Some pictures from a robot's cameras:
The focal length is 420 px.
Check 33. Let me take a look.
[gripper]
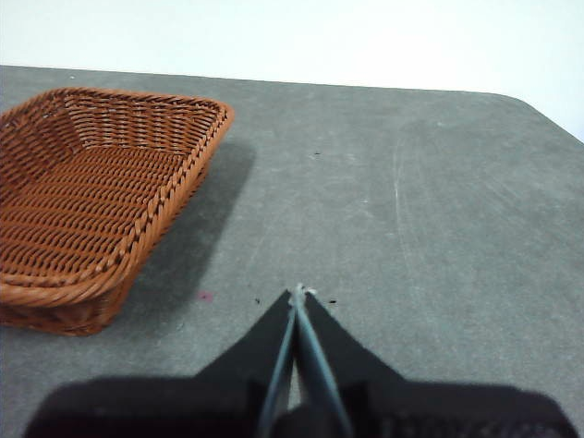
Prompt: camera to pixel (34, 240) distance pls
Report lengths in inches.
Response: Pixel (34, 240) sits about 12.1 in away.

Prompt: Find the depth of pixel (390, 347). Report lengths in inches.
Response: That's 10.3 in.

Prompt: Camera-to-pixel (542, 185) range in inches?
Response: 17.7 in or so.

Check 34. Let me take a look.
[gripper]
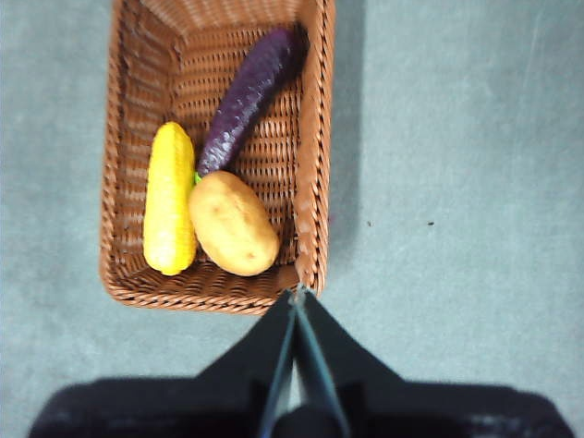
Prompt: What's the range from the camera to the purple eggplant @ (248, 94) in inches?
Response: The purple eggplant @ (248, 94) sits about 13.6 in away.

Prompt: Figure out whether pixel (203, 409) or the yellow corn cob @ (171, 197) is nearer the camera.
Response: It looks like pixel (203, 409) is nearer.

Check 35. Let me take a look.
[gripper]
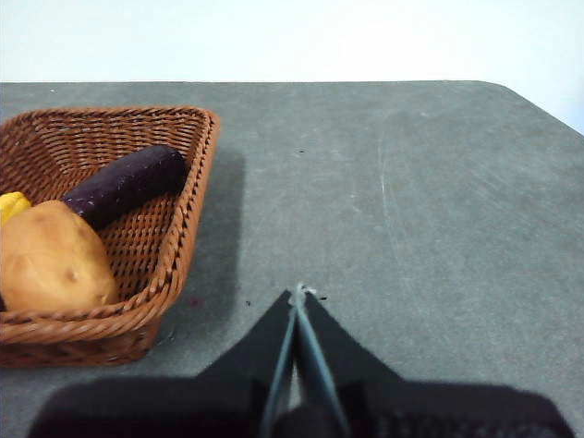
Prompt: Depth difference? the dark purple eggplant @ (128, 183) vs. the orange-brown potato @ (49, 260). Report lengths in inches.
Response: Approximately 4.2 in.

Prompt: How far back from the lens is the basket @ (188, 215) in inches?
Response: About 10.5 in from the camera.

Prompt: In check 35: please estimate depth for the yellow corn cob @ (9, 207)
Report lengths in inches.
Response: 11.6 in, roughly.

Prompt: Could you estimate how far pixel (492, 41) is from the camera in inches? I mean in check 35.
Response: Its depth is about 26.6 in.

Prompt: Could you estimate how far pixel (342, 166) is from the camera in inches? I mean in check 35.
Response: It's 18.1 in away.

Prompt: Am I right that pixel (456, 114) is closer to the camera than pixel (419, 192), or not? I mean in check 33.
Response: no

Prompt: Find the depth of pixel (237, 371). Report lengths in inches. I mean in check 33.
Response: Somewhere near 3.2 in.

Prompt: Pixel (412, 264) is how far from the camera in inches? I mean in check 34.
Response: Roughly 14.4 in from the viewpoint.

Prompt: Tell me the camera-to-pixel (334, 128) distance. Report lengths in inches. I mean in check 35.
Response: Its depth is about 21.5 in.

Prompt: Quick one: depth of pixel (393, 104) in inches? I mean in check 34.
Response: Somewhere near 14.7 in.

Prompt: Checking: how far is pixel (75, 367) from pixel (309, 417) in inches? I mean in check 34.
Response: ~16.1 in

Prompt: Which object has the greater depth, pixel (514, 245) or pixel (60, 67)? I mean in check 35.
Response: The more distant is pixel (60, 67).

